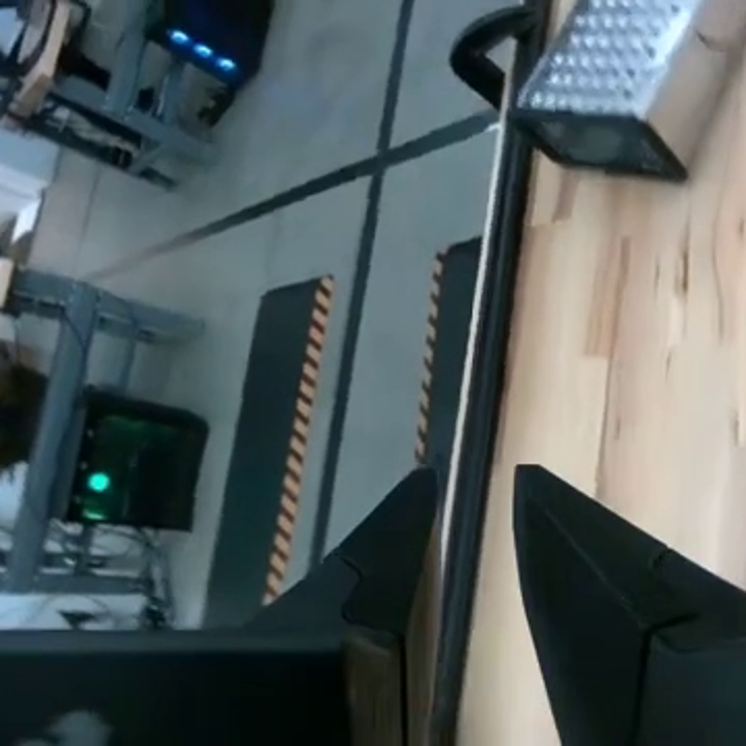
Using the gripper's own axes, the move from the fingertips to the grater is 12 cm right, 8 cm up and 38 cm forward.
